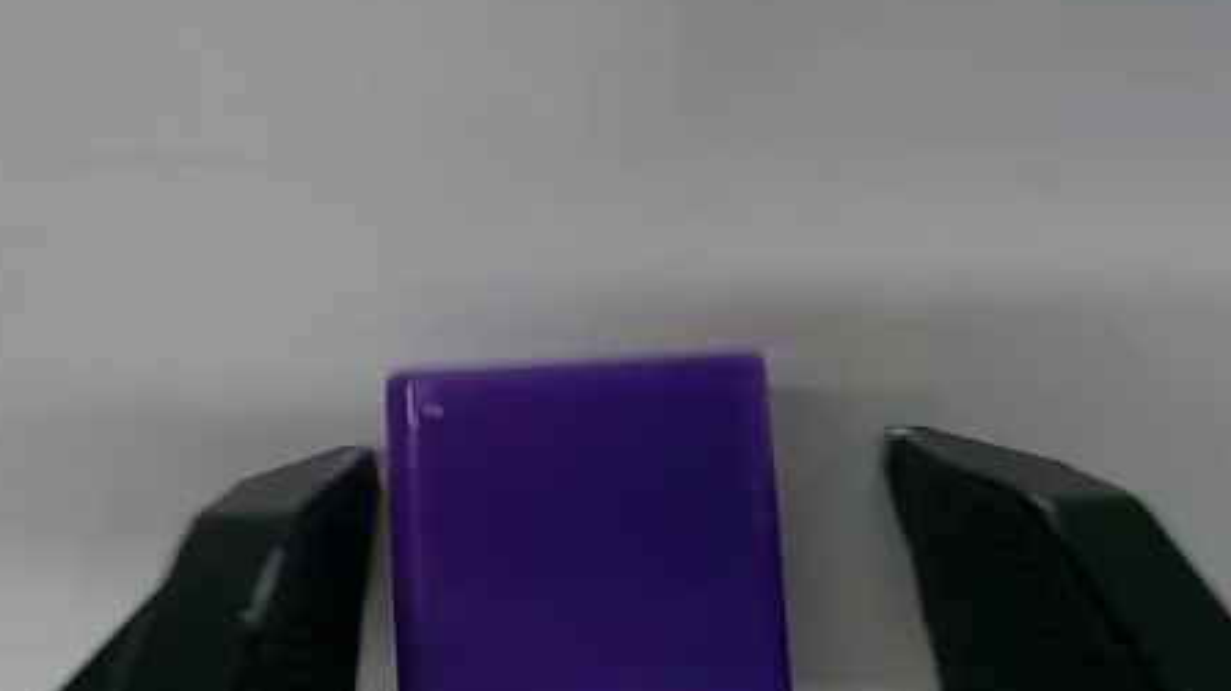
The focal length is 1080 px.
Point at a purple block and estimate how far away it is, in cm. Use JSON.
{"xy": [582, 510], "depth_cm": 8.5}
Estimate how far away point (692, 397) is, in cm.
8.6
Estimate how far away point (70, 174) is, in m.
0.106
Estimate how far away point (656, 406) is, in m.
0.086
